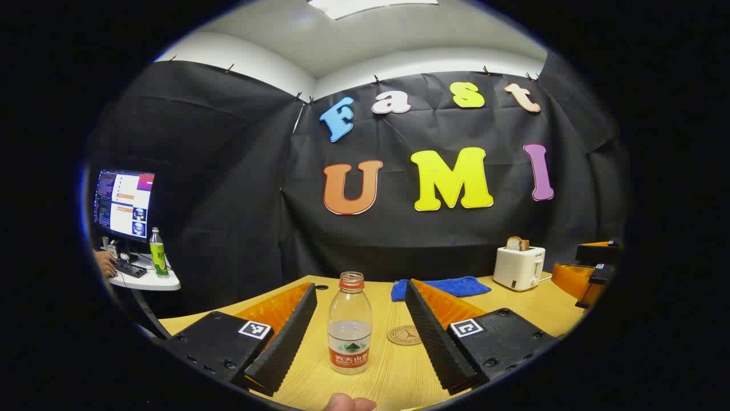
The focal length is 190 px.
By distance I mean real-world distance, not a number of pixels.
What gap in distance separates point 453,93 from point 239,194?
4.270ft

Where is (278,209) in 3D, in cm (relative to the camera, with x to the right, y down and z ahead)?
(-44.5, -0.1, 86.1)

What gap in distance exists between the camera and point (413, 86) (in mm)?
875

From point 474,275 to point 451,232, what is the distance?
231 mm

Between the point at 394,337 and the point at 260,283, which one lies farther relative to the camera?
the point at 260,283

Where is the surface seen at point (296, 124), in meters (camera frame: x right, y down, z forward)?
(-0.480, -0.682, 1.085)

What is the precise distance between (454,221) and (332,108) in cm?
106.0

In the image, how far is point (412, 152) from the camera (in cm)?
76.7

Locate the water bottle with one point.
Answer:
(349,325)

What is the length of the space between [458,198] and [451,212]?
0.07 meters

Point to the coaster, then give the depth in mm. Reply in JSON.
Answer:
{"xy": [404, 334], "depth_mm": 281}

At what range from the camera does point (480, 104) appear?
69.8cm

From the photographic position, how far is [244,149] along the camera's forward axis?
74.1 centimetres

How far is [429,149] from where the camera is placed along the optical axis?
0.74m

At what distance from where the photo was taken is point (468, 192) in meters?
0.65

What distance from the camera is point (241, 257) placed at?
649 millimetres

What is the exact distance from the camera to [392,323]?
34.5 centimetres

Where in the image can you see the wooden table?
(320, 371)

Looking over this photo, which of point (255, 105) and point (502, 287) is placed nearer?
point (502, 287)
